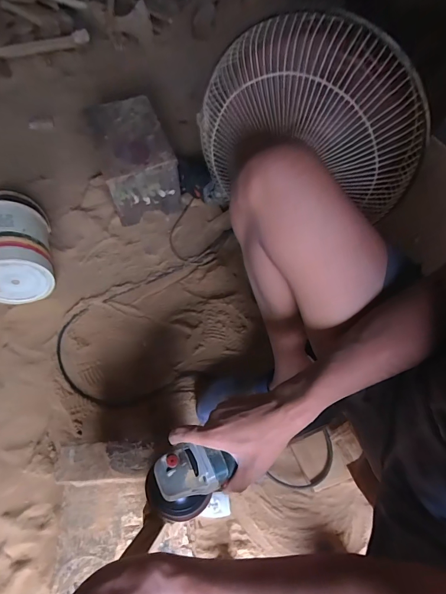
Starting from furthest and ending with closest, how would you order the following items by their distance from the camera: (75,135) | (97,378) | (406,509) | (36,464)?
(75,135)
(97,378)
(36,464)
(406,509)

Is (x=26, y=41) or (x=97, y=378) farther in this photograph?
(x=26, y=41)

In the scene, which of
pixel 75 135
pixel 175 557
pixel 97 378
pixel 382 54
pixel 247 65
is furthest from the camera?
pixel 75 135

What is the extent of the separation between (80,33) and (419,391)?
156.6cm

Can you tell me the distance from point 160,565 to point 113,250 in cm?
85.6

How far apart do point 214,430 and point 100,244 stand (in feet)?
2.576

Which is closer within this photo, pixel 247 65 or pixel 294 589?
pixel 294 589

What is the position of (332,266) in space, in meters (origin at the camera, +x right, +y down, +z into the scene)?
(0.126, -0.027, 0.420)

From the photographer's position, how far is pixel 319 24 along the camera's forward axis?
47.2cm

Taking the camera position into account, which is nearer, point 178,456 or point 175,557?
point 175,557

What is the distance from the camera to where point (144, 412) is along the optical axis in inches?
28.84

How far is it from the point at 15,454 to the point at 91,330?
0.331 metres

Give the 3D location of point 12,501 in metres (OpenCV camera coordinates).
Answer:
(-0.426, 0.418, 0.605)

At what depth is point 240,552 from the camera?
1.815 feet

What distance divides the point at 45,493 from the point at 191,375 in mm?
391

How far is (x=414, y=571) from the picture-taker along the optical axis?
0.848 ft

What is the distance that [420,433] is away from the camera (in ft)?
1.188

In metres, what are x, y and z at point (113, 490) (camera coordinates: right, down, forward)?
(-0.176, 0.314, 0.489)

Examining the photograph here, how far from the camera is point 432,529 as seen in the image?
13.13 inches

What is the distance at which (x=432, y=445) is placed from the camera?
1.131 ft

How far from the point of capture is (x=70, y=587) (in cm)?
40.6

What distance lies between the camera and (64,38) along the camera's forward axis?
52.49 inches

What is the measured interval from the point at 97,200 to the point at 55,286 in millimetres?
332
